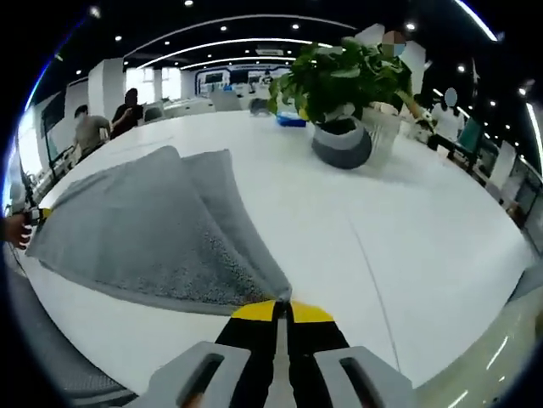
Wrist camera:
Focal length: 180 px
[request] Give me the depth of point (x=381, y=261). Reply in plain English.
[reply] In this image, the depth of point (x=381, y=261) is roughly 15.3cm.
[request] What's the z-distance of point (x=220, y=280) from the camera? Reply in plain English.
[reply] Point (x=220, y=280) has a depth from the camera of 12.2cm.
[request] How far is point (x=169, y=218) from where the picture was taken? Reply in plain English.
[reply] In camera coordinates, point (x=169, y=218) has a depth of 17.2cm.
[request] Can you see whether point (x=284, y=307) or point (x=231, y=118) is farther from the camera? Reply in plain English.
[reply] Checking point (x=284, y=307) against point (x=231, y=118), the farther from the camera turns out to be point (x=231, y=118).
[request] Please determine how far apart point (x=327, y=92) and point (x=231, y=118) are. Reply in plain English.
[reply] The direct distance between point (x=327, y=92) and point (x=231, y=118) works out to 55.4cm.
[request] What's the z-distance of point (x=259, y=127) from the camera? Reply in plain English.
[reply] The camera is separated from point (x=259, y=127) by 54.7cm.
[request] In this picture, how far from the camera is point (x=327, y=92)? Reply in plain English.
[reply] The z-distance from the camera to point (x=327, y=92) is 30.2cm.
